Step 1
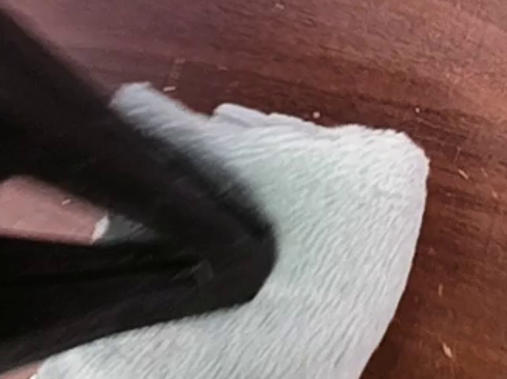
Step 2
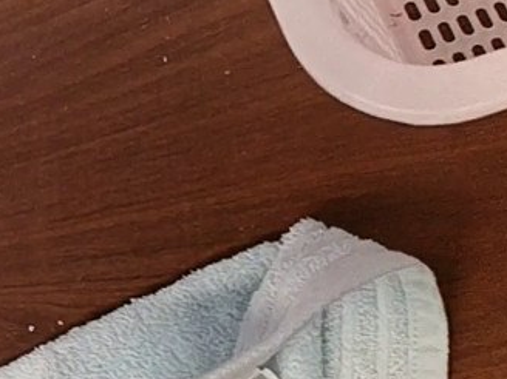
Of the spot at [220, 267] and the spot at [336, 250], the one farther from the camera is the spot at [220, 267].
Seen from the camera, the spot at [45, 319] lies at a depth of 0.259 m.
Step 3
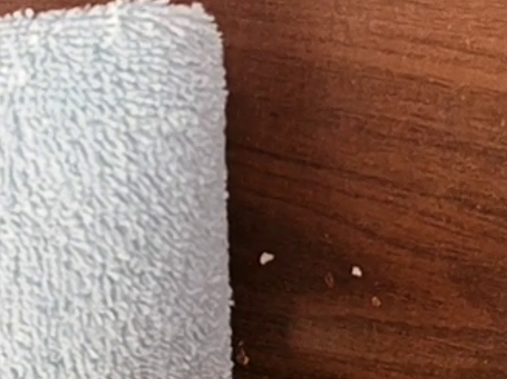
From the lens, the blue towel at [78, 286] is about 0.075 m away.
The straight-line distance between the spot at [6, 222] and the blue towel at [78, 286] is 0.015 m.
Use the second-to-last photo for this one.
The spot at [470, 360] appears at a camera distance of 0.189 m.
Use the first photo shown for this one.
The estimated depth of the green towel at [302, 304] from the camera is 0.107 m.
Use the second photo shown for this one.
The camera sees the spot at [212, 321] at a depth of 0.218 m.
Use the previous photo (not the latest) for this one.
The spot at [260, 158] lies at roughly 0.237 m from the camera.
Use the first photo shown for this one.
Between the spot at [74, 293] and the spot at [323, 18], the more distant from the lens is the spot at [323, 18].
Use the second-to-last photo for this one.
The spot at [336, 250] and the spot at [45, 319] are 0.166 m apart.
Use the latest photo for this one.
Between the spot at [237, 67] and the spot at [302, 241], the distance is 0.045 m.
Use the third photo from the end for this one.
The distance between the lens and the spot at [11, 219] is 0.177 m.
